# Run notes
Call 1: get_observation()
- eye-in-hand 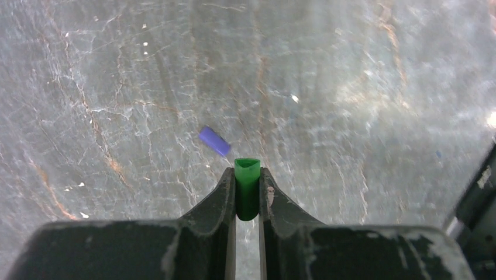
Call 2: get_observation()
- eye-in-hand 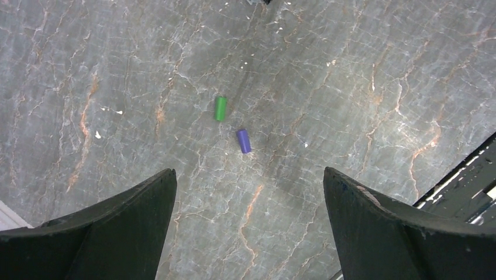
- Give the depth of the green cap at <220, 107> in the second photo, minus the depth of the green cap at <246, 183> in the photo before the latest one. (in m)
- 0.201 m.
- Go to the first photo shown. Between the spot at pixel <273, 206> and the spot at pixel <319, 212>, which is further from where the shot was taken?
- The spot at pixel <319, 212>.
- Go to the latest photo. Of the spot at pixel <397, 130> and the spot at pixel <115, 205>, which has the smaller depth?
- The spot at pixel <115, 205>.
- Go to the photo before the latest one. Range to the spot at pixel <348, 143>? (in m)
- About 0.217 m.
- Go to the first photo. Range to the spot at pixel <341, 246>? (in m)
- About 0.032 m.
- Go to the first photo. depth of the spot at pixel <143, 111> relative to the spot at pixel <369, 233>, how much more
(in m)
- About 0.202 m.
